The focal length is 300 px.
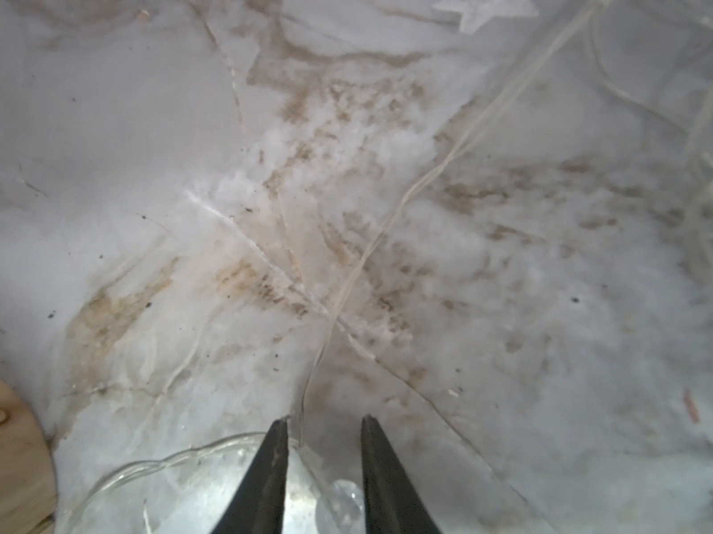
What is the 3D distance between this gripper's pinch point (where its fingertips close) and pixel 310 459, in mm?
13

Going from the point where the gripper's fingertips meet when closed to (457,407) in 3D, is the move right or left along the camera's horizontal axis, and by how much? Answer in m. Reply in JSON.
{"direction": "right", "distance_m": 0.041}

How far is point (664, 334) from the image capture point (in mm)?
95

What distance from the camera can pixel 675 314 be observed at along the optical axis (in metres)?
0.095

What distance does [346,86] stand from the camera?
10.1cm

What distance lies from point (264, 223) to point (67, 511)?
0.430 feet

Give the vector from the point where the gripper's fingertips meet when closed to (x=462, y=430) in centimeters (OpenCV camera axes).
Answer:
(4.2, -0.3, 0.3)

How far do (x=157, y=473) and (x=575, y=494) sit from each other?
13.8 cm

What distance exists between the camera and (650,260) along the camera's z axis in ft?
0.313

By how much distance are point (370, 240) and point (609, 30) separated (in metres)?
0.090

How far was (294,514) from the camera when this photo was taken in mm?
100

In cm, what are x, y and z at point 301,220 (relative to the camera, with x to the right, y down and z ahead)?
(-1.9, -1.5, 10.2)

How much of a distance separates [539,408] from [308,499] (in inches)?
3.08

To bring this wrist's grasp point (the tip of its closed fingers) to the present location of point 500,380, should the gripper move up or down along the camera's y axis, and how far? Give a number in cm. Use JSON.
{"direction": "up", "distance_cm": 1.8}

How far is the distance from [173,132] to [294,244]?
0.203 ft

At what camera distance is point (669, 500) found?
0.094m

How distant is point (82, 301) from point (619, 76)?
7.69 inches

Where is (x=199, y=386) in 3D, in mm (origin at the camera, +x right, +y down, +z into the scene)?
(-57, 41, 103)

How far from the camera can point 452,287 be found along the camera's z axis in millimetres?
98

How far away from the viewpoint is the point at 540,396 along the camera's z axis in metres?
0.096

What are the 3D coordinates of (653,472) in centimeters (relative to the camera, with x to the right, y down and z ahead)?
(8.3, 5.4, 9.4)

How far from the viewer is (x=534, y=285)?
97 millimetres
